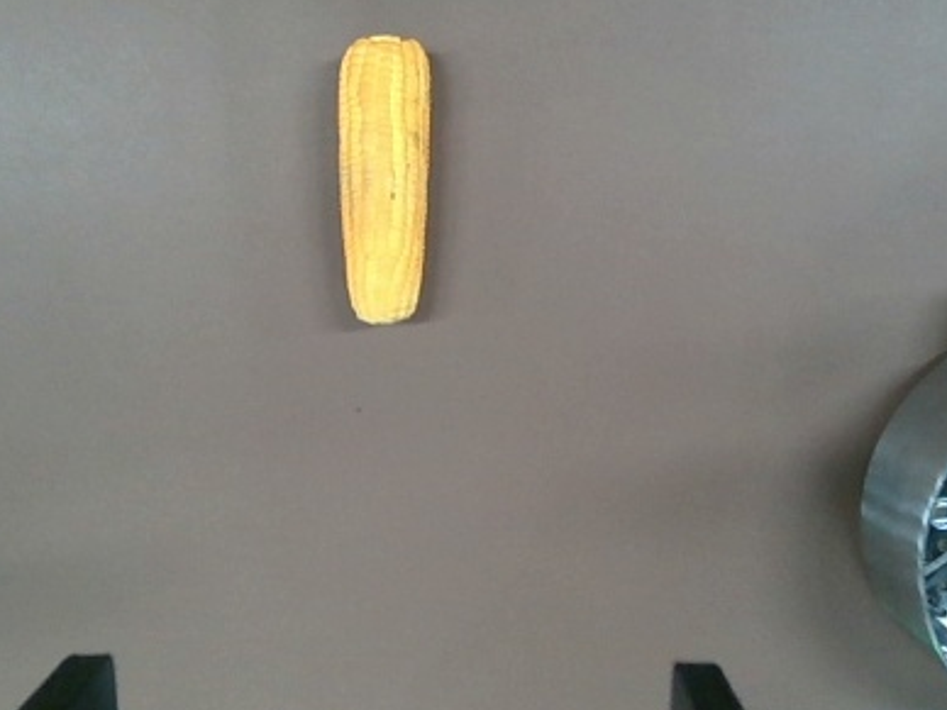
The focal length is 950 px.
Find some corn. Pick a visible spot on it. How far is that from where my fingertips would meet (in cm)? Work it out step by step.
Where the fingertips would meet: pixel (403, 684), depth: about 16.4 cm
Corn: pixel (386, 74), depth: about 49.3 cm
Ahead = object depth - fingertip depth = 49.3 - 16.4 = 32.9 cm
Right of the fingertips: about -3.0 cm
Down from the fingertips: about -19.9 cm
Total distance = sqrt(ahead^2 + right^2 + down^2) = sqrt(32.9^2 + (-3.0)^2 + (-19.9)^2) = 38.6 cm
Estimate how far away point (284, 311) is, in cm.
55.7
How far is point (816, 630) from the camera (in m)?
0.601
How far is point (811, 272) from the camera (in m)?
0.563
